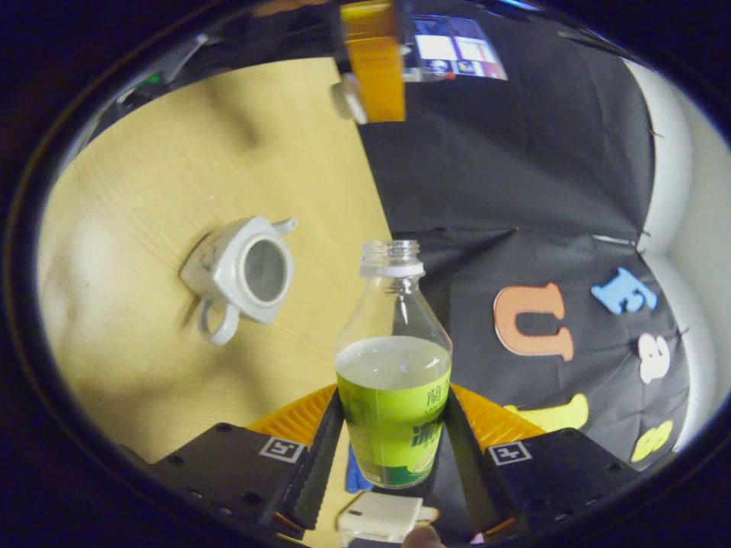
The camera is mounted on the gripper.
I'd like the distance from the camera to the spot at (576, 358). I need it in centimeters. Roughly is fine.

54 cm.

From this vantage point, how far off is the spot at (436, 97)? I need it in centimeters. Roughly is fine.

76 cm.

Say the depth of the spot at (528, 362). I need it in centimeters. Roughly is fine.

59 cm.

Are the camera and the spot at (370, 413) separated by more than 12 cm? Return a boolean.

False

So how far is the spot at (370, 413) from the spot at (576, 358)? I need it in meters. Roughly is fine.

0.87 m.

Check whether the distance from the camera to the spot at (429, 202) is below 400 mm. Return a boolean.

False

